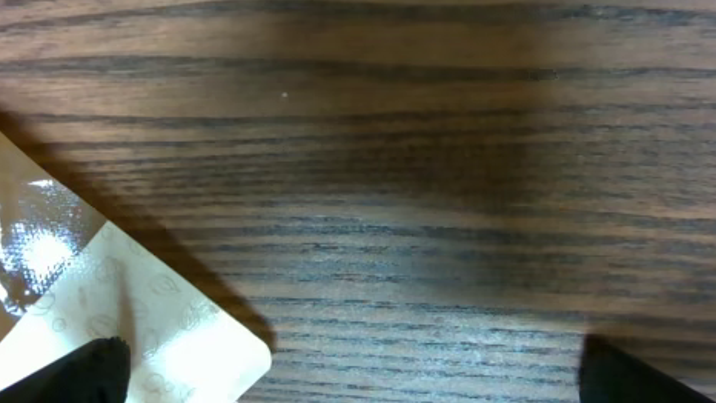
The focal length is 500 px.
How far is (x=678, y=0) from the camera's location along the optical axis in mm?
73

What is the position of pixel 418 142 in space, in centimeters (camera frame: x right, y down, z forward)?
(1.1, -1.0, 8.7)

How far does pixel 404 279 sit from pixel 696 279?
0.052 meters

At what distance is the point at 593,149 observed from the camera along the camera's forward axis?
0.083m

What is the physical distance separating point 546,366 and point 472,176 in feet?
0.139

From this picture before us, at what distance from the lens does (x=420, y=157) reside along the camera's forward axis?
8.8 cm

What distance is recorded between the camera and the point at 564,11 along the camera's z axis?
0.076 meters

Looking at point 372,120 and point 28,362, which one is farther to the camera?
point 28,362

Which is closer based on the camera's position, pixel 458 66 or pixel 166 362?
pixel 458 66

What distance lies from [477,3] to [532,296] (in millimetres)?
53

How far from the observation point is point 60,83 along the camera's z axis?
93 millimetres

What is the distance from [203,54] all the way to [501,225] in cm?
6.1

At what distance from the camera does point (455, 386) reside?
0.104m

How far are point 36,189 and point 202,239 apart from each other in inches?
1.37

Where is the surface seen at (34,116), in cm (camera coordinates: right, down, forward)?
(-6.3, -1.7, 9.7)

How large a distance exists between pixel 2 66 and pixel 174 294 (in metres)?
0.055

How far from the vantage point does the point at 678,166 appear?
3.21 inches

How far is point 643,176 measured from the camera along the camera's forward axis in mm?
83

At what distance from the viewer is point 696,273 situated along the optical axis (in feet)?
0.287

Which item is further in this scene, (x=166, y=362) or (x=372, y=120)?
(x=166, y=362)

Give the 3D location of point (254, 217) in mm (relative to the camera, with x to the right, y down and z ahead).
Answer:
(-20, 3, 97)
